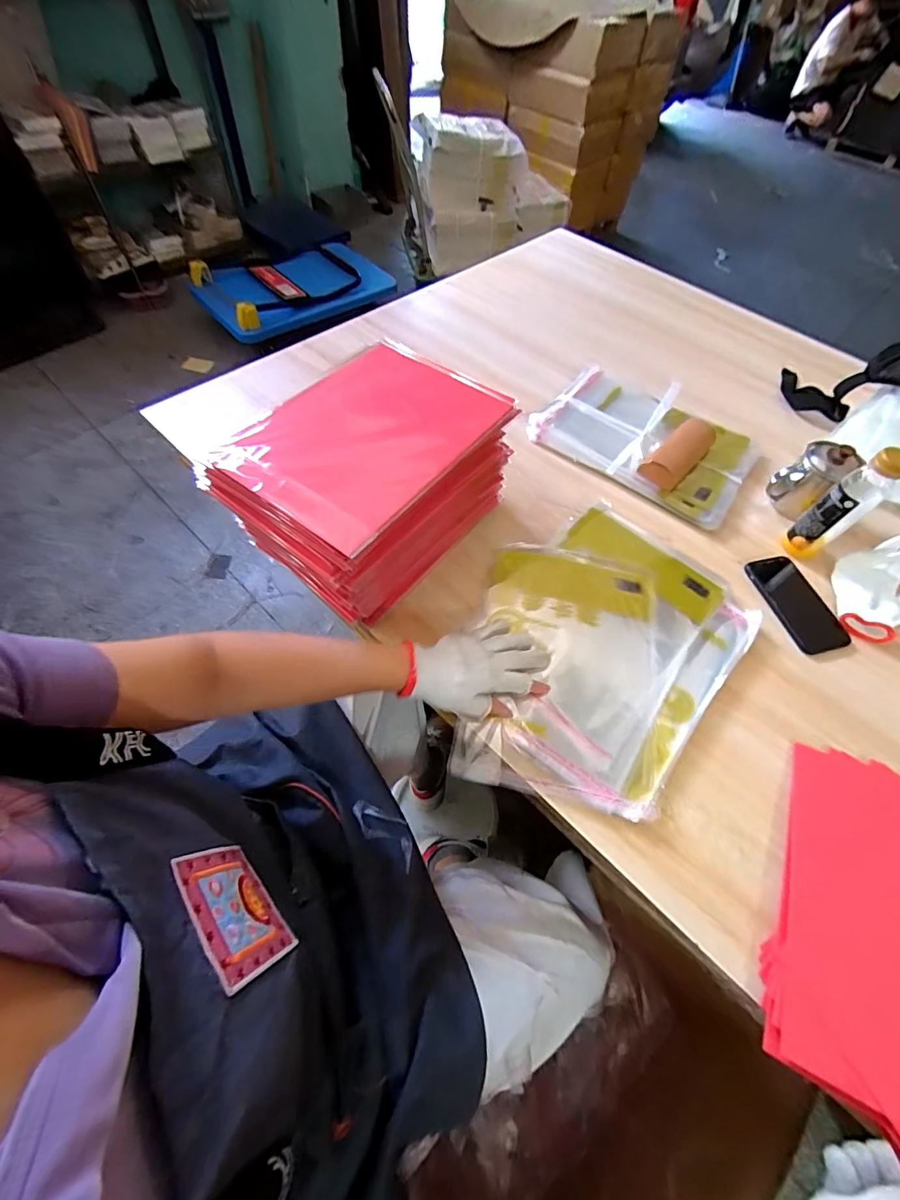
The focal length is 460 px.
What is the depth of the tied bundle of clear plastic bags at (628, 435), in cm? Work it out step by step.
Opposite edges: (533, 412), (727, 514)
Real size ≈ 37.2 cm
Size in the image = √((727 - 533)² + (514 - 412)²) = 219 px
Depth = focal length · real size / size in the image = 460 · 37.2 / 219 = 78.1 cm
